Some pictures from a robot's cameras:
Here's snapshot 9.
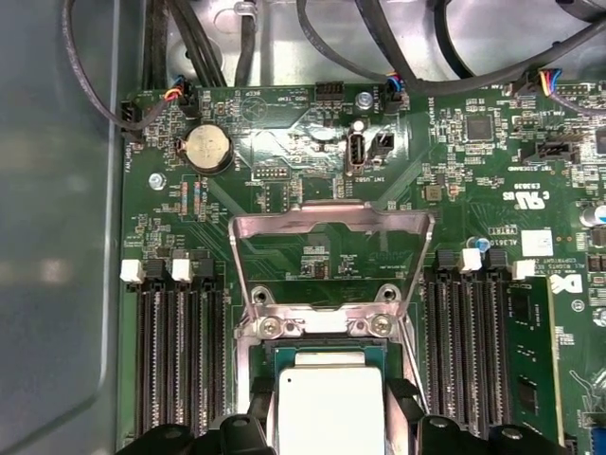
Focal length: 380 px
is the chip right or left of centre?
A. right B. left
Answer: A.
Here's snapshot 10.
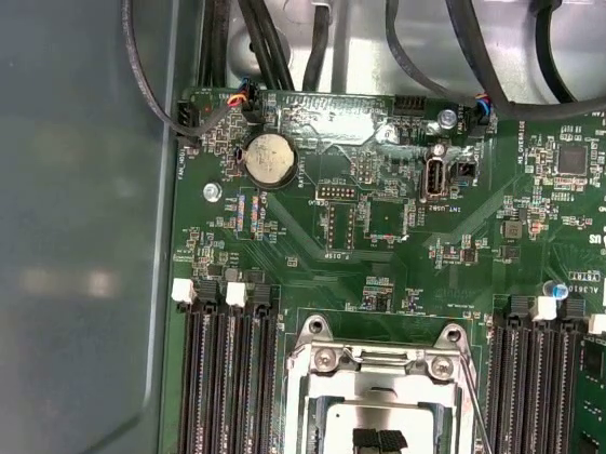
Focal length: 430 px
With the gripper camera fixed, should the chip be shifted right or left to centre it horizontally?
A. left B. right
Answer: A.
